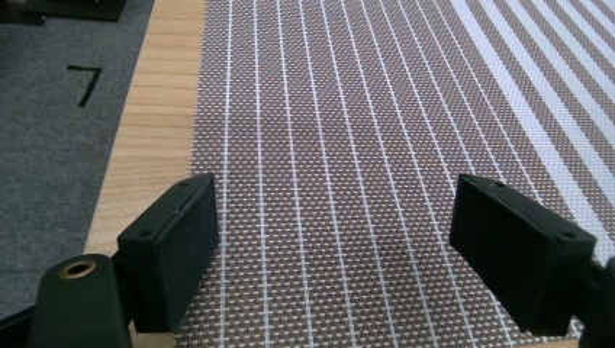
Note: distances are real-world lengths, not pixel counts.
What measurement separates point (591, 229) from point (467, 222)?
0.083 meters

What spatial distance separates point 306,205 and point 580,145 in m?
0.141

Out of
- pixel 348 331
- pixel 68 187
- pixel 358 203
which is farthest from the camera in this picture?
pixel 68 187

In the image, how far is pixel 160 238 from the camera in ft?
0.200

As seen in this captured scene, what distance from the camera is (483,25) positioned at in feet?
0.644

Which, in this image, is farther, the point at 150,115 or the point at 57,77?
the point at 57,77

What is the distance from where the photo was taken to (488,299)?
10.6 cm

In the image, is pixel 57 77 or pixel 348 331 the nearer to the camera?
pixel 348 331

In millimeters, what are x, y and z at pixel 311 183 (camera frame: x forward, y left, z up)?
(120, -1, -3)

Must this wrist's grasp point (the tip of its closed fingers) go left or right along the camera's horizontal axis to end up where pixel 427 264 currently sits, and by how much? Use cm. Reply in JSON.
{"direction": "right", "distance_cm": 3.2}

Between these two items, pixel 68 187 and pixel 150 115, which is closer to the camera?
pixel 150 115

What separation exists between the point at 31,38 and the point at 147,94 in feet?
4.104

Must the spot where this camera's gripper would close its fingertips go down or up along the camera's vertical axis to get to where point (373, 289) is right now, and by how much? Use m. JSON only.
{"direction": "down", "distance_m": 0.030}

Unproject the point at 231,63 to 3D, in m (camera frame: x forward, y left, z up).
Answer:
(0.147, 0.036, 0.052)

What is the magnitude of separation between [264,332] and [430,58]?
15.6 cm

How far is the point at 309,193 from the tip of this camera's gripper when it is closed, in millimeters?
10

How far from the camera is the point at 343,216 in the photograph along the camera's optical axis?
0.375 feet

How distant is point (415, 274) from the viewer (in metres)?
0.107

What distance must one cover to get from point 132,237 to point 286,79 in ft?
0.347

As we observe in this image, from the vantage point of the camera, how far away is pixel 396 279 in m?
0.105

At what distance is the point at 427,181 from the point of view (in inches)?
5.03

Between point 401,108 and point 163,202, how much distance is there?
11.4 centimetres

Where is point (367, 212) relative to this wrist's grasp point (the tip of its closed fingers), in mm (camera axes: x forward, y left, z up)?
(3, -13, -7)

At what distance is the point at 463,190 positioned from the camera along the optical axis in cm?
8.8

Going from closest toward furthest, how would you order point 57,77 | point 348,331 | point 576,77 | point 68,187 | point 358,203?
1. point 348,331
2. point 358,203
3. point 576,77
4. point 68,187
5. point 57,77

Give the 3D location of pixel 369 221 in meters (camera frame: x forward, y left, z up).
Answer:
(0.115, -0.022, -0.017)

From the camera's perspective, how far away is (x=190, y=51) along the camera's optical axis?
0.482 feet
